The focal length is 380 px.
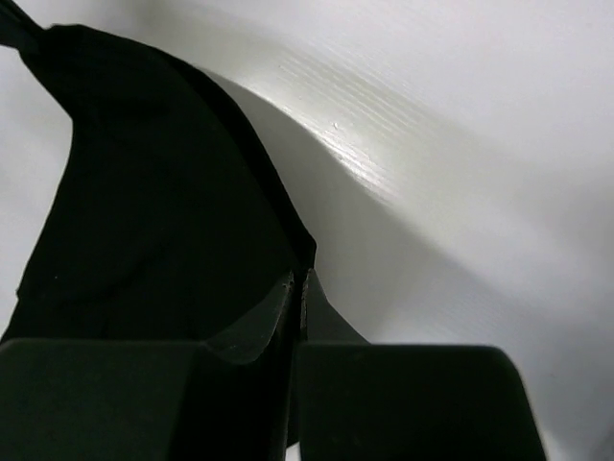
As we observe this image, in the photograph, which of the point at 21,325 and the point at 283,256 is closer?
the point at 283,256

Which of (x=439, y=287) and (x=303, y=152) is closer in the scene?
(x=439, y=287)

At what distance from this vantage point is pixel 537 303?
9.68 inches

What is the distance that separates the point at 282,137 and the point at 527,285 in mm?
201

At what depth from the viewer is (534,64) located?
235mm

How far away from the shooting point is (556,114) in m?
0.234

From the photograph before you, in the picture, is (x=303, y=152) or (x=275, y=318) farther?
(x=303, y=152)

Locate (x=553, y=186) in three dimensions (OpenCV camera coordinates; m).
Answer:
(0.151, -0.026, 0.238)

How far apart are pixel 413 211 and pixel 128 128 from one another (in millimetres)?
234

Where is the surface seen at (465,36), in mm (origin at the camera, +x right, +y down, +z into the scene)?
(99, -126, 246)

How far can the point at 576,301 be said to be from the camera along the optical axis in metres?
0.239

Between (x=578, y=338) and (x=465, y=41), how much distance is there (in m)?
0.207

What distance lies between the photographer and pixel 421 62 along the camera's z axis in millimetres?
255

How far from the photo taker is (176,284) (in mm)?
313

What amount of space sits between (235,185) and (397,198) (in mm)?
117

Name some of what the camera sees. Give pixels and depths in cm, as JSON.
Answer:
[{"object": "cloth", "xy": [154, 211], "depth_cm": 31.0}]

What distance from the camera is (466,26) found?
0.245 meters

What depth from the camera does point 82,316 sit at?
1.129ft
